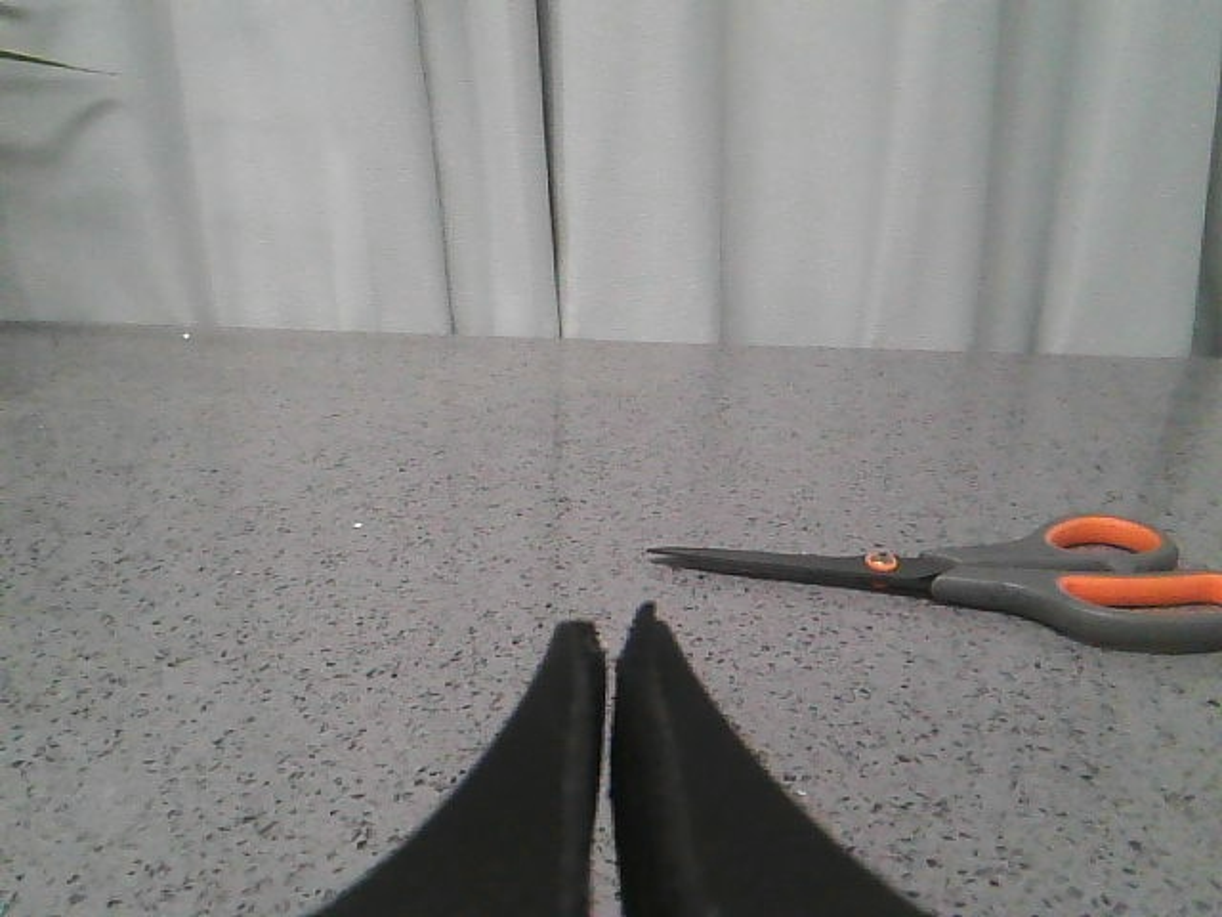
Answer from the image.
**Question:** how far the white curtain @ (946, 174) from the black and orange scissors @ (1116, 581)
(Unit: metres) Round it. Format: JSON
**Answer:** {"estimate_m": 0.31}

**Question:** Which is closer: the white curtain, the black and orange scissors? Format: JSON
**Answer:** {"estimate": "black and orange scissors"}

